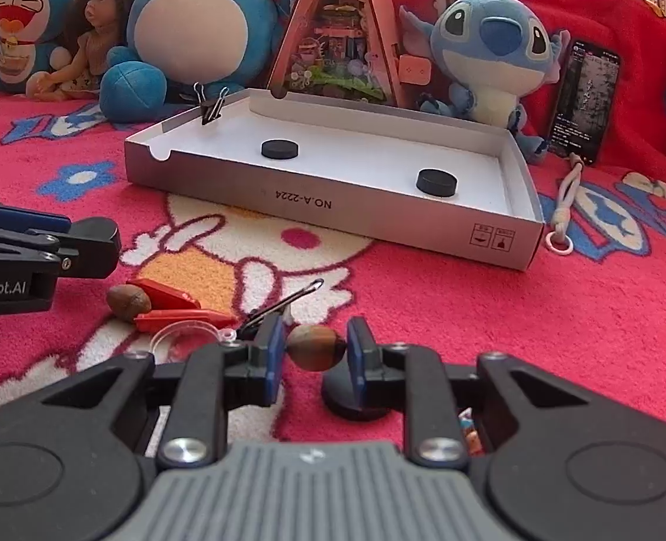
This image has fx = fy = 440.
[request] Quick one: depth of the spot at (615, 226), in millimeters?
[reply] 337 mm
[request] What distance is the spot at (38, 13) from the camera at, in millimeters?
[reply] 486 mm
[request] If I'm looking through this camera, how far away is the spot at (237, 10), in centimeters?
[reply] 45.8 cm
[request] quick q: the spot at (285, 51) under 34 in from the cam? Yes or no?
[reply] yes
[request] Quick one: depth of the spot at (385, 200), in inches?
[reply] 10.5 in
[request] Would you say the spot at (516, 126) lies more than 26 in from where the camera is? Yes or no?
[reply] no
